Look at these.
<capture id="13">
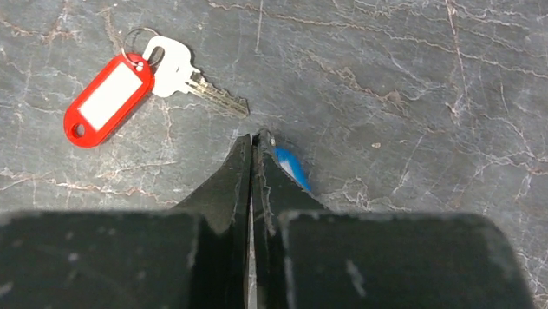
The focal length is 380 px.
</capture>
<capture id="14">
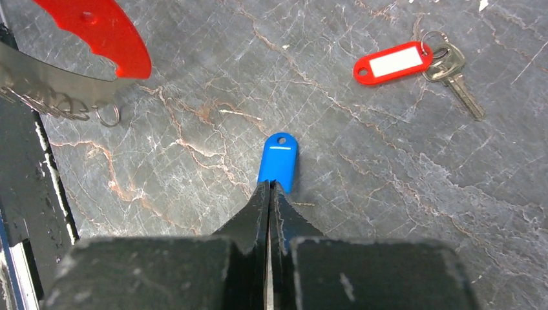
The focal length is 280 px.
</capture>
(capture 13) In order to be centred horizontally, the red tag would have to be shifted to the right.
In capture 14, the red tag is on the right.
